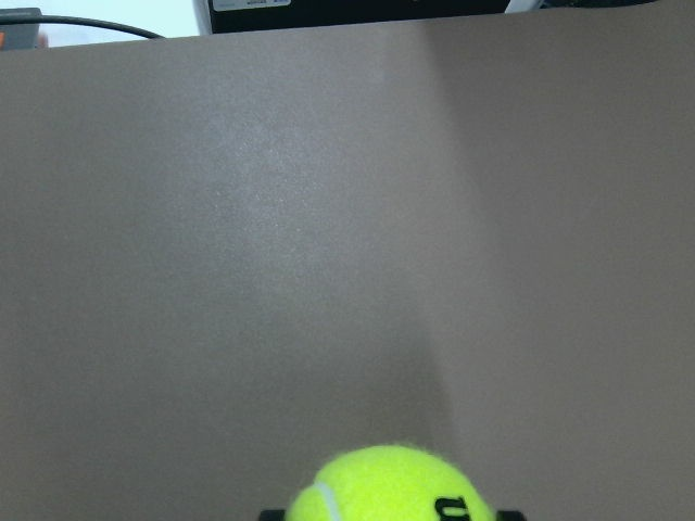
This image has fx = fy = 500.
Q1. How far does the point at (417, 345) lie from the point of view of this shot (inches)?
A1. roughly 8.1 inches

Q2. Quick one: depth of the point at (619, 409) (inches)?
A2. roughly 8.3 inches

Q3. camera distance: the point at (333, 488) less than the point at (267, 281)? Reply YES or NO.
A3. YES

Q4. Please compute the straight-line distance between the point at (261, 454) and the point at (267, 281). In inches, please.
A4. roughly 2.6 inches

